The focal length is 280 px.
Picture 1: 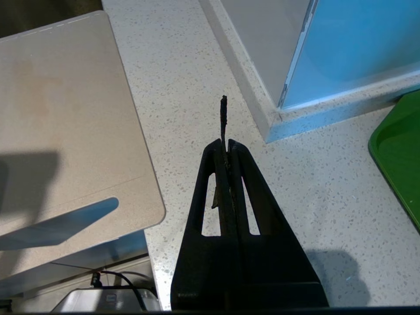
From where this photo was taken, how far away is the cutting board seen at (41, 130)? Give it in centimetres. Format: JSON {"value_cm": 38.4}
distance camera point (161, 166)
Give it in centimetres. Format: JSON {"value_cm": 36.2}
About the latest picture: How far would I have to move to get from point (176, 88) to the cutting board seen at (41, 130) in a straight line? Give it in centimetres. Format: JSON {"value_cm": 20.1}
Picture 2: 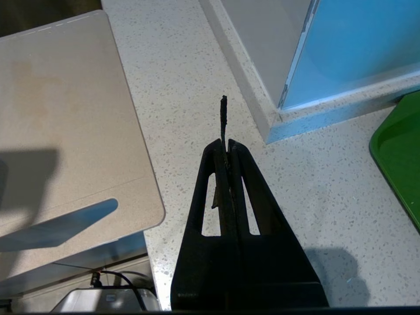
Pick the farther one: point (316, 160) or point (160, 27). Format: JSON {"value": "point (160, 27)"}
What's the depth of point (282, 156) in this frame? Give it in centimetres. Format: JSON {"value_cm": 36.2}
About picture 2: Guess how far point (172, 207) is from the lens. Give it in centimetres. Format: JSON {"value_cm": 33.9}
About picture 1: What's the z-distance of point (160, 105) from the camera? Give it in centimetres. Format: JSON {"value_cm": 40.1}
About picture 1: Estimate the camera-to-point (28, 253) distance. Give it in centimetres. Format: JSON {"value_cm": 31.6}
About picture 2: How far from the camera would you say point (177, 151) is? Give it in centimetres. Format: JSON {"value_cm": 36.8}
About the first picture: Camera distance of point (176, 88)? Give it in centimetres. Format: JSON {"value_cm": 41.3}
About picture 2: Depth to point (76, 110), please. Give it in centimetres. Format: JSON {"value_cm": 39.4}
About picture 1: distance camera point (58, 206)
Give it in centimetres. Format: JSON {"value_cm": 34.0}
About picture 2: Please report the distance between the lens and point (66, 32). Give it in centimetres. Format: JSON {"value_cm": 45.7}
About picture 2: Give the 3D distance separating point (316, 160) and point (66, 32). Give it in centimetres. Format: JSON {"value_cm": 44.2}
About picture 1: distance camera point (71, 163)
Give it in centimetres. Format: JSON {"value_cm": 36.3}
